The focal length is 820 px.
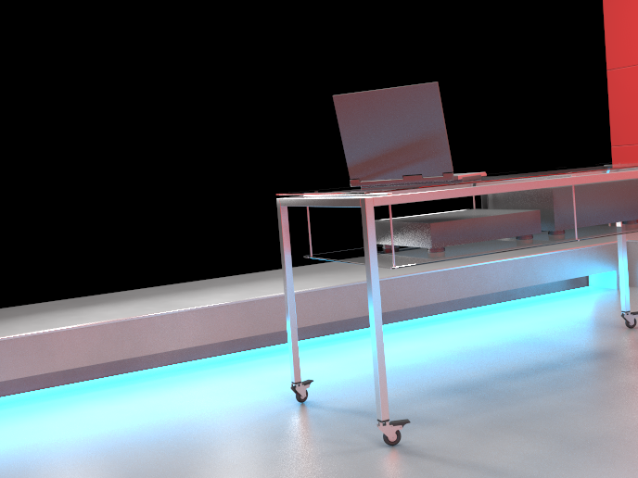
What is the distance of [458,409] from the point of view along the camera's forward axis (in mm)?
2504

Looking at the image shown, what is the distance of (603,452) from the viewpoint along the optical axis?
2068 millimetres

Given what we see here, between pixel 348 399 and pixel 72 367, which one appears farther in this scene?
pixel 72 367

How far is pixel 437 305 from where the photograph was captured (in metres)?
4.04

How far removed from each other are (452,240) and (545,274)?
177 centimetres

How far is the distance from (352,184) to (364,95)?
0.28 meters

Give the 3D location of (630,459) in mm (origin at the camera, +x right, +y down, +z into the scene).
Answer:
(754, 535, 2006)

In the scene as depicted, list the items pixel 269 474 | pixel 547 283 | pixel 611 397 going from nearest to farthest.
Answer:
pixel 269 474 → pixel 611 397 → pixel 547 283

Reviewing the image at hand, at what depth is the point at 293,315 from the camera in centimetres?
267

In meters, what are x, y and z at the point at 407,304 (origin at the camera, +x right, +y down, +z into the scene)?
(0.40, 0.29, 3.72)

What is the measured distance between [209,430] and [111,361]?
0.94 metres

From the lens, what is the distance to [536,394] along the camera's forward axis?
8.54ft

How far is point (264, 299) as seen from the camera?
133 inches

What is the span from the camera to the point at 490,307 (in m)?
4.13

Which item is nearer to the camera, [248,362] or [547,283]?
[248,362]

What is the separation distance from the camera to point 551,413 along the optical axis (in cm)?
240

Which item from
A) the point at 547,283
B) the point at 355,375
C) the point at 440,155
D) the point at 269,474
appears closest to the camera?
the point at 269,474

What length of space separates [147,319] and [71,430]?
632 mm

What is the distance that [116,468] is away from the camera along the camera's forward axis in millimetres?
2236

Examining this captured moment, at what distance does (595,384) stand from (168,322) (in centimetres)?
158

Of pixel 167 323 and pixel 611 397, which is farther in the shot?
pixel 167 323

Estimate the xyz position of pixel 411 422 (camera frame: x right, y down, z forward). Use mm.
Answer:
(270, 537, 2418)

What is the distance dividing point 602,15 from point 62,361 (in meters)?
4.09
